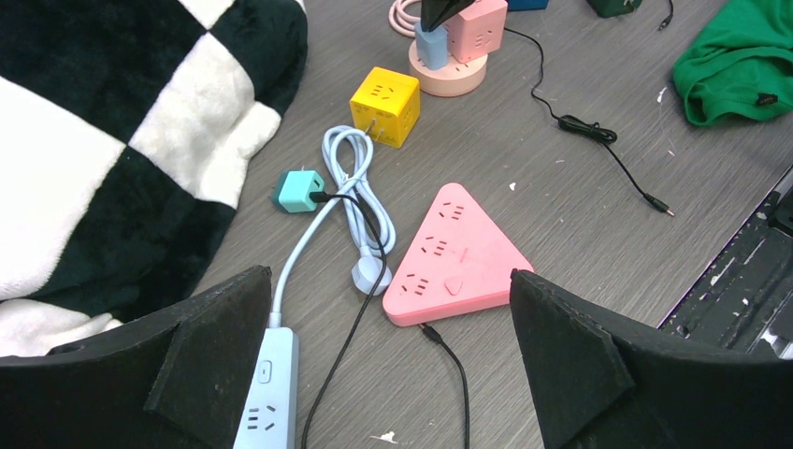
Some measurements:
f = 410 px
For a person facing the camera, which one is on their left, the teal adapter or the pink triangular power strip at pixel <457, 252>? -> The pink triangular power strip
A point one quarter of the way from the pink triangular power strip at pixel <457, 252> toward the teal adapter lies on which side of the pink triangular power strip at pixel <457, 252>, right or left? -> Left
